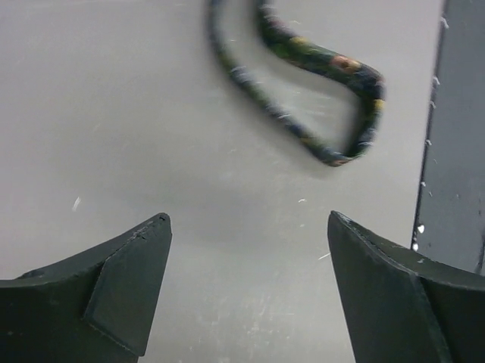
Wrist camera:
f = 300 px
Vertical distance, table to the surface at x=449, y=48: 0.000 m.
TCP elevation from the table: 0.097 m.
